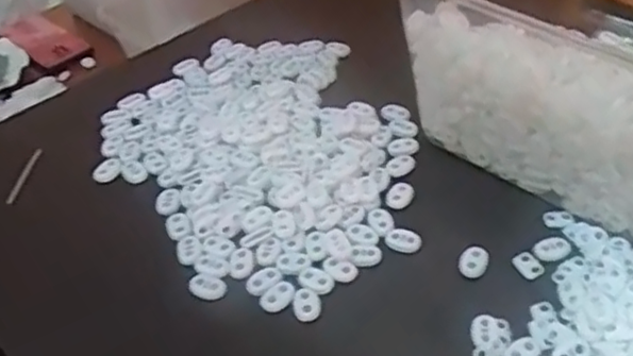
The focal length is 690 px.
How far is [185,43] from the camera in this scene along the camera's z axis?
2.171 feet

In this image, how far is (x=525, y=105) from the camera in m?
0.419

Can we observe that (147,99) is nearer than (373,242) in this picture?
No

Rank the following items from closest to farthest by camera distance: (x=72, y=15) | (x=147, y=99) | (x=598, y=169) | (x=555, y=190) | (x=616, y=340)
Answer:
(x=616, y=340) < (x=598, y=169) < (x=555, y=190) < (x=147, y=99) < (x=72, y=15)

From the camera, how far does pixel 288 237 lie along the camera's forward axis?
456 mm

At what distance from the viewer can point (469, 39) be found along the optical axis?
0.459 m

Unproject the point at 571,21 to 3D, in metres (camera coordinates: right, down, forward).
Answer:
(0.238, -0.146, 0.630)

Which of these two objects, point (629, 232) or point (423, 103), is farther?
point (423, 103)

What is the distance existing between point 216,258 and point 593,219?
248 mm

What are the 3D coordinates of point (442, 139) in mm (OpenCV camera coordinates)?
(95, -29, 520)

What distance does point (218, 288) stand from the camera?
1.435 ft

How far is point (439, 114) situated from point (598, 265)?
153 millimetres

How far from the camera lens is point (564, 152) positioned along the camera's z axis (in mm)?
419

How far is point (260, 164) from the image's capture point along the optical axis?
0.501 metres

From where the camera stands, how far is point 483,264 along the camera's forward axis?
0.431 meters

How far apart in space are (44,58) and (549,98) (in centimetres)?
94.4

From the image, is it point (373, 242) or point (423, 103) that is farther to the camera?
point (423, 103)

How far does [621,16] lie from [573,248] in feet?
0.995

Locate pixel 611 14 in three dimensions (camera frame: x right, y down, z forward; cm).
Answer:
(27.2, -15.2, 62.2)

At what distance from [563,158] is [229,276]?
0.224 m

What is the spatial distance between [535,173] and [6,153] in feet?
1.419

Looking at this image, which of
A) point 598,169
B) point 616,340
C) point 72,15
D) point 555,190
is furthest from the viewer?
point 72,15

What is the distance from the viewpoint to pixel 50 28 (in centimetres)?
113.7
